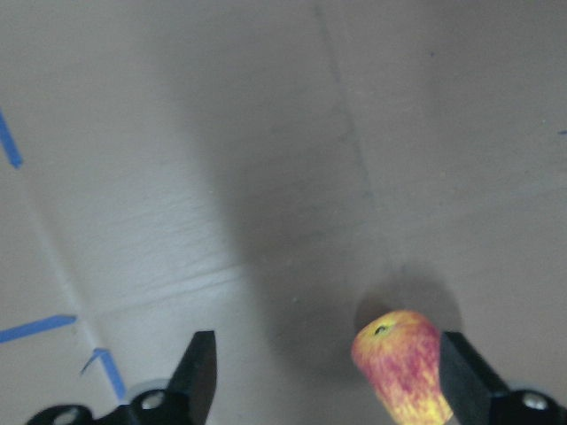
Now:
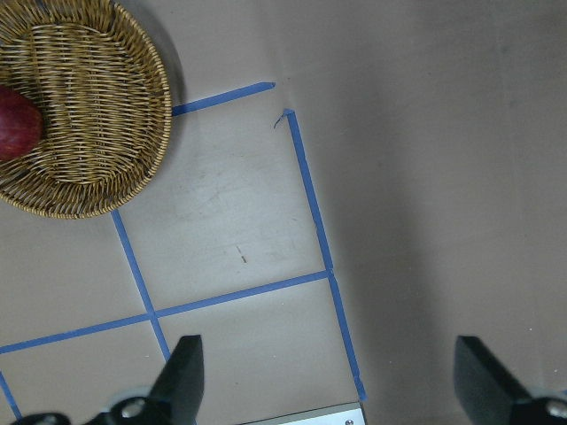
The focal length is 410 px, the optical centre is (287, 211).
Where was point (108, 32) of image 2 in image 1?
out of view
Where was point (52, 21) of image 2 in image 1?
out of view
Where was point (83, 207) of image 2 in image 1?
out of view
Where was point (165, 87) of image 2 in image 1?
out of view
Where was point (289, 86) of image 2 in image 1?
[97, 319]
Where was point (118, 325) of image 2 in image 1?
out of view
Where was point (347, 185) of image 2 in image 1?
out of view
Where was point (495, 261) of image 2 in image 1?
out of view
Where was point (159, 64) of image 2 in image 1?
out of view
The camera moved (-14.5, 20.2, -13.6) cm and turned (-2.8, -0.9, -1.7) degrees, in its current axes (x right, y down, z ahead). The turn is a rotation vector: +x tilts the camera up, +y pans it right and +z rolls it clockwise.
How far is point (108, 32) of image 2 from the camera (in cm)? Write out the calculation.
Match in image 1: out of view, so can't triangulate
Estimated depth ≈ 43.7 cm
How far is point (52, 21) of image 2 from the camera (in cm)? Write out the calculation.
Match in image 1: out of view, so can't triangulate
Estimated depth ≈ 43.7 cm
